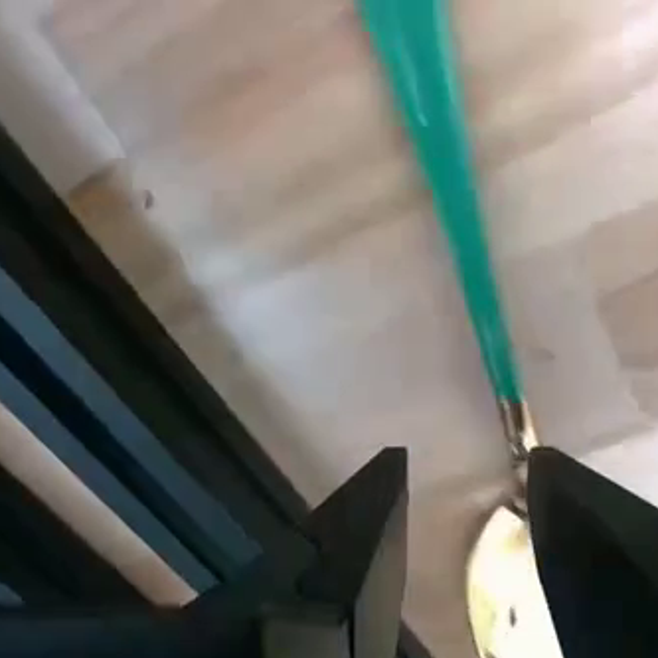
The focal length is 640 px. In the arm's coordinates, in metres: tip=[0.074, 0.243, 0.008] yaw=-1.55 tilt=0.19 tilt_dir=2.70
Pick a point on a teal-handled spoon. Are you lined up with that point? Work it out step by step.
Teal-handled spoon: pixel (431, 137)
Spot straight below the gripper: (466, 410)
Gap right in the picture ≈ -0.008 m
Gap up in the picture ≈ 0.052 m
Picture right, in the arm's axes = (cos(yaw), sin(yaw)) = (cos(-1.55), sin(-1.55)) = (0.021, -1.000)
Picture up, in the arm's axes = (-sin(yaw), cos(yaw)) = (1.000, 0.021)
Move = gap right × picture right + gap up × picture up = -0.008 × (0.021, -1.000) + 0.052 × (1.000, 0.021) = (0.052, 0.009) m
Goal = tip + move = (0.074, 0.243) + (0.052, 0.009) = (0.126, 0.252) m
Distance to move = √(0.052² + 0.009²) = 0.053 m
Lined up (within 0.02 m)? 0.053 ≥ 0.02, so no
